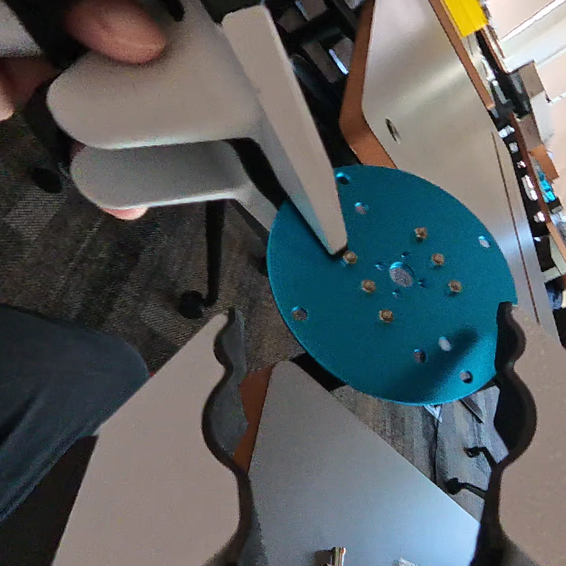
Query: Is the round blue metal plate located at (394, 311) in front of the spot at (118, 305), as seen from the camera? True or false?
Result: true
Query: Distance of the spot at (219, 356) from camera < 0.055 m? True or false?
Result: false
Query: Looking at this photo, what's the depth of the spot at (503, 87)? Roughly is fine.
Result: 349 cm
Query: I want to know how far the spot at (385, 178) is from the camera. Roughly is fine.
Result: 17 cm
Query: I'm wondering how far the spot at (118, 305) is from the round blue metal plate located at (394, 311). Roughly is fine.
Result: 114 cm
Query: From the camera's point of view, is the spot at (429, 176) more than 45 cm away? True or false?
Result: true
